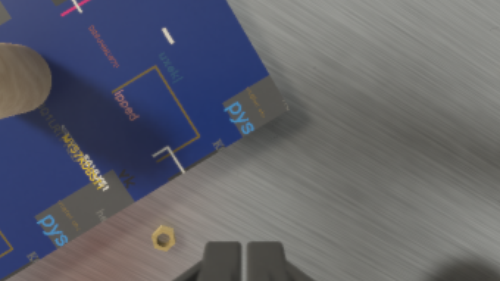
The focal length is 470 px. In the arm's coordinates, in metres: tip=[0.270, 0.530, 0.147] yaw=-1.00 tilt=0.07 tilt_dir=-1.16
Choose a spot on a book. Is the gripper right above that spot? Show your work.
Book: pixel (106, 50)
Going straight down, the gripper lands at: (229, 172)
Offset right in the image ≈ -0.050 m
Offset up in the image ≈ 0.055 m
Image right, in the arm's axes = (cos(yaw), sin(yaw)) = (cos(-1.00), sin(-1.00)) = (0.540, -0.841)
Image up, in the arm's axes = (-sin(yaw), cos(yaw)) = (0.841, 0.540)
Move = offset right * image right + offset up * image up = -0.050 * (0.540, -0.841) + 0.055 * (0.841, 0.540) = (0.019, 0.072) m
New position = tip + move = (0.270, 0.530) + (0.019, 0.072) = (0.289, 0.602) m
Distance to move = sqrt(0.019^2 + 0.072^2) = 0.074 m
Lined up (within 0.02 m)? 0.074 >= 0.02, so no
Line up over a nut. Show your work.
Nut: pixel (163, 244)
Going straight down, the gripper lands at: (229, 172)
Offset right in the image ≈ -0.031 m
Offset up in the image ≈ -0.033 m
Image right, in the arm's axes = (cos(yaw), sin(yaw)) = (cos(-1.00), sin(-1.00)) = (0.540, -0.841)
Image up, in the arm's axes = (-sin(yaw), cos(yaw)) = (0.841, 0.540)
Move = offset right * image right + offset up * image up = -0.031 * (0.540, -0.841) + (-0.033) * (0.841, 0.540) = (-0.044, 0.008) m
New position = tip + move = (0.270, 0.530) + (-0.044, 0.008) = (0.226, 0.538) m
Distance to move = sqrt((-0.044)^2 + 0.008^2) = 0.045 m
Lined up already (within 0.02 m)? 0.045 >= 0.02, so no
